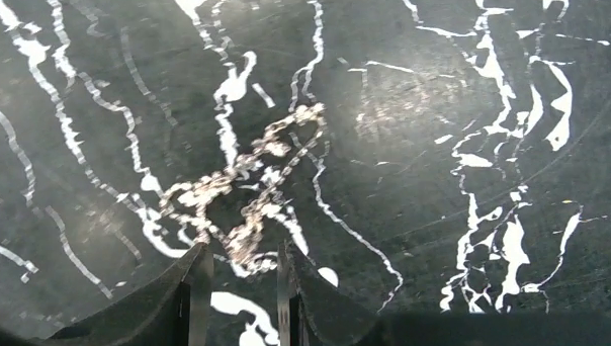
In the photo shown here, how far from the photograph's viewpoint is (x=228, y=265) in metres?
0.203

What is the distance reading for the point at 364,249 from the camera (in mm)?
201

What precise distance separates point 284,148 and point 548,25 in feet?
0.348

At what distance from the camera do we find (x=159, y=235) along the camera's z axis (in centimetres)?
19.7

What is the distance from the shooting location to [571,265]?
20.5 centimetres

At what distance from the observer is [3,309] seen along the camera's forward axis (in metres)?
0.210

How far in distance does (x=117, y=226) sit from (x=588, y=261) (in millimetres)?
213

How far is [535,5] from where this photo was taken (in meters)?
0.167

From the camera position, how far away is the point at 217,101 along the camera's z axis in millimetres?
176

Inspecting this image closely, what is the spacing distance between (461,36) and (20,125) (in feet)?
0.594

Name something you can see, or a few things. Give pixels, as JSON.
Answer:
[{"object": "thin silvery-gold chain", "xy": [250, 192]}]

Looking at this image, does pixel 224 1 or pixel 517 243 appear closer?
pixel 224 1

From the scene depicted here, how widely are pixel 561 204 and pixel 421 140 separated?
68 mm

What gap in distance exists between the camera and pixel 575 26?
0.558 ft

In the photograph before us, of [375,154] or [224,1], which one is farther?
[375,154]

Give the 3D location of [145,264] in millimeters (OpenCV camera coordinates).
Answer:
(-77, 44, 202)

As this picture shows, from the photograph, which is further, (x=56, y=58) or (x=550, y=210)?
(x=550, y=210)

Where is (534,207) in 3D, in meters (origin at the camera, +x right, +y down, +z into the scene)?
(0.097, 0.015, 0.195)
